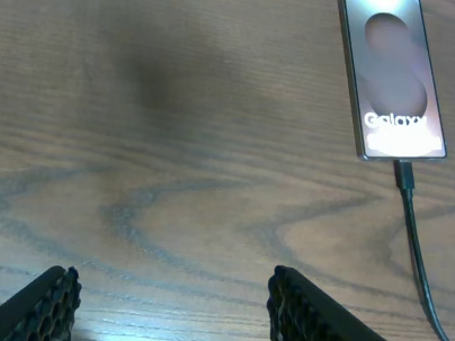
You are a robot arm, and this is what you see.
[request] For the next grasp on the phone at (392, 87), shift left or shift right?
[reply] right
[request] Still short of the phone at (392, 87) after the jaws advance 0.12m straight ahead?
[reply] yes
